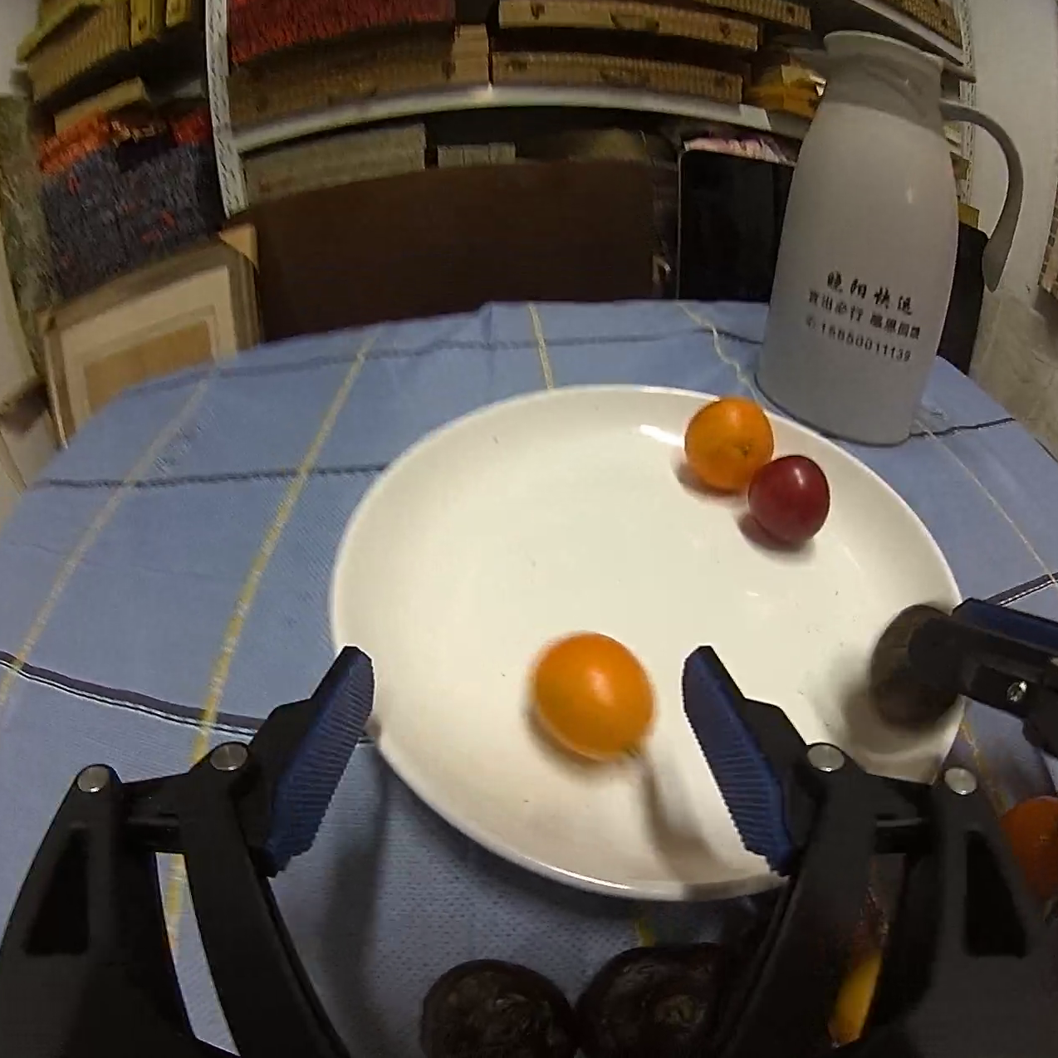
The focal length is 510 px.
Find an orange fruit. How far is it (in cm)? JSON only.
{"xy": [591, 688], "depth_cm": 13.6}
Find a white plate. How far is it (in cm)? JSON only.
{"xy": [545, 516], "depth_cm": 24.2}
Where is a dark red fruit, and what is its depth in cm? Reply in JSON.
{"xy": [790, 490], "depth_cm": 19.9}
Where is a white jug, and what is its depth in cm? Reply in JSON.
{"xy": [859, 302], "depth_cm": 25.0}
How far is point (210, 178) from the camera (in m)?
0.775
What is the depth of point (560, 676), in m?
0.140
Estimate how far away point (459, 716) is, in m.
0.161
